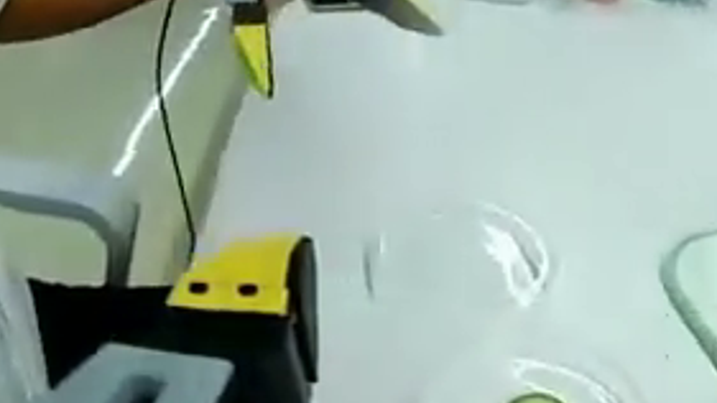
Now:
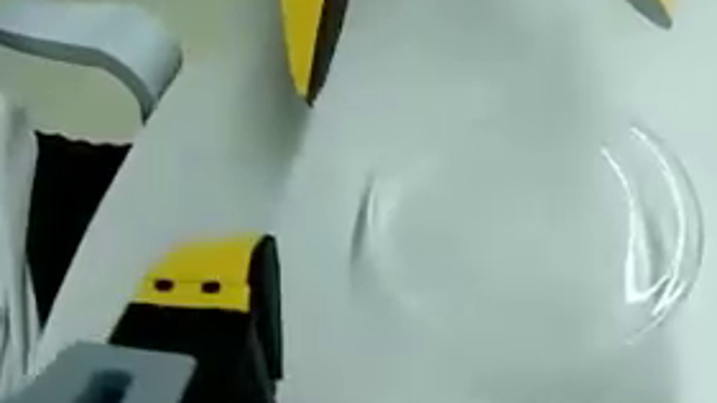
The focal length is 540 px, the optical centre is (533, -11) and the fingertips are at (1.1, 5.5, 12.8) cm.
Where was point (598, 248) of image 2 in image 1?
[492, 270]
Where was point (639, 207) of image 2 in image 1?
[509, 248]
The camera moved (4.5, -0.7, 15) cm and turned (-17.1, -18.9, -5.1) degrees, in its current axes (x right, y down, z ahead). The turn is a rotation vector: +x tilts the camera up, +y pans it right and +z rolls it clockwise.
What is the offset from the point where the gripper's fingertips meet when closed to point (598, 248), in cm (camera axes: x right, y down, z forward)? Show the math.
Same point in image 1: (492, 270)
Lens distortion: too large to triangulate
Estimated depth ≈ 16.0 cm
Right of the camera ≈ 2.1 cm
Down from the camera ≈ 8.4 cm
From the fingertips = (right, down, depth) - fingertips = (2.1, 8.4, 16.0) - (1.1, 5.5, 12.8) = (1.0, 2.9, 3.2) cm
Is that point where the fingertips would close? no
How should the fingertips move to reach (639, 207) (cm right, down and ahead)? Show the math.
Same point in image 1: (509, 248)
Lens distortion: too large to triangulate
Estimated depth ≈ 17.4 cm
Right of the camera ≈ 3.7 cm
Down from the camera ≈ 7.6 cm
From the fingertips = (right, down, depth) - fingertips = (3.7, 7.6, 17.4) - (1.1, 5.5, 12.8) = (2.6, 2.1, 4.6) cm
Is that point where the fingertips would close? no
